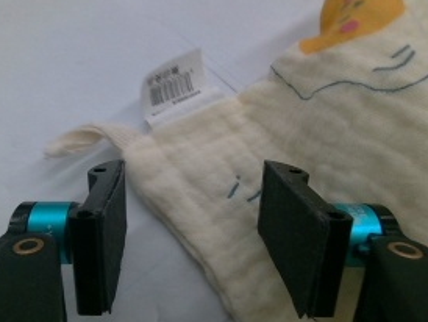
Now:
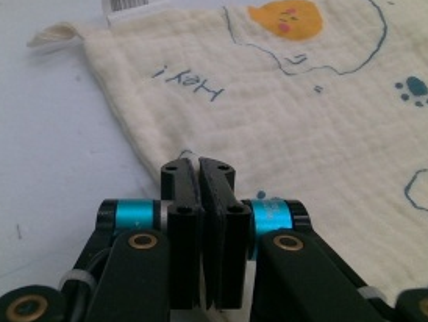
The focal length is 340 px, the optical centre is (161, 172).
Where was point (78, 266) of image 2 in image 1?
on the gripper
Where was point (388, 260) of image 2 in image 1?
out of view
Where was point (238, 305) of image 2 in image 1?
on the gripper
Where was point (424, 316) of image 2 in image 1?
on the gripper
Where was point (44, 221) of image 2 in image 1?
out of view
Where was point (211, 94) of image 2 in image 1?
hidden
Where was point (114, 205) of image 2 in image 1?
on the gripper
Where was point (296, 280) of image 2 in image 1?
on the gripper
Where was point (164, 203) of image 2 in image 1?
on the gripper
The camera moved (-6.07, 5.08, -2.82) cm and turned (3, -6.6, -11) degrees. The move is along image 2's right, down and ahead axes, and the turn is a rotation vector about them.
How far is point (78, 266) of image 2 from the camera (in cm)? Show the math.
Match in image 1: it moves with the camera, so can't triangulate
Estimated depth ~ 7.2 cm
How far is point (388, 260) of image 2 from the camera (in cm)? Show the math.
Match in image 1: out of view, so can't triangulate
Estimated depth ~ 10.7 cm
